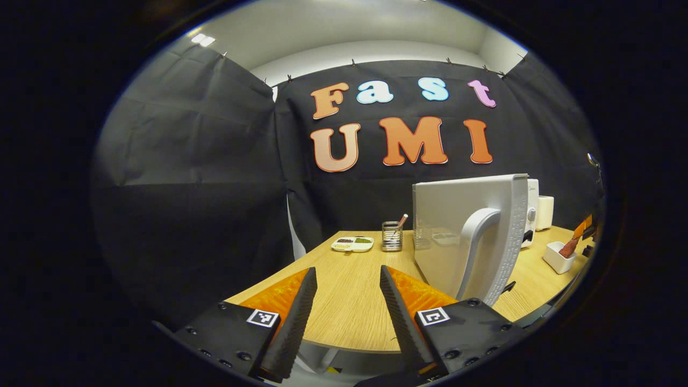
depth offset point column 305, row 120 relative to point column 399, row 181: 155 millimetres.
distance to point column 320, row 241 minus distance to point column 396, row 135: 326 millimetres.
table (x, y): column 349, row 317
